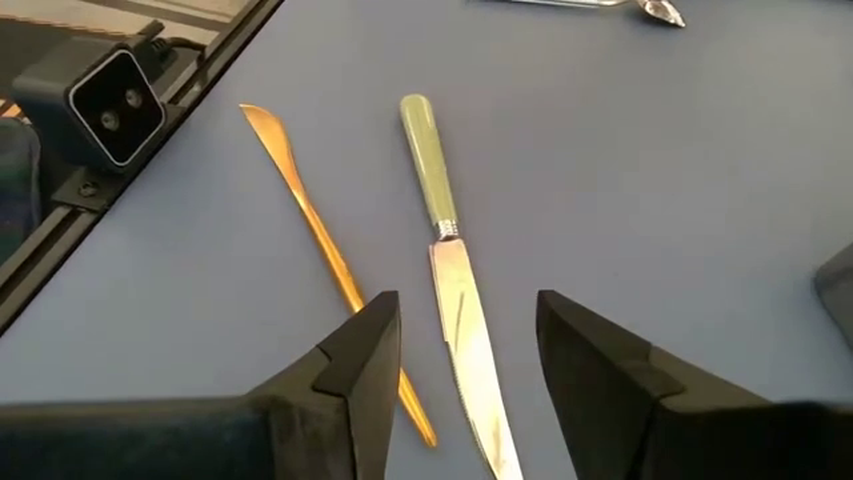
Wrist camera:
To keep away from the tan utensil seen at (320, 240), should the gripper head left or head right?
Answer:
right
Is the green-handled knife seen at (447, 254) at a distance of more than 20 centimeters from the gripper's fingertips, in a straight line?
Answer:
no
